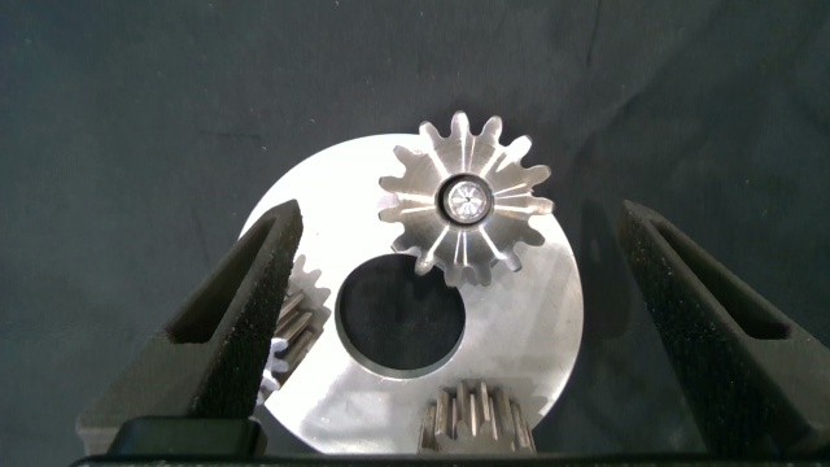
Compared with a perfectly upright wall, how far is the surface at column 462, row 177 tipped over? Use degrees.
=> 88°
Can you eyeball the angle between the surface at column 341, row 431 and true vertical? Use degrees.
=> 86°
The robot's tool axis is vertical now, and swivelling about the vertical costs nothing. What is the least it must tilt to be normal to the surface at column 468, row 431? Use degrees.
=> 65°
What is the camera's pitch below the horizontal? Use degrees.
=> 79°
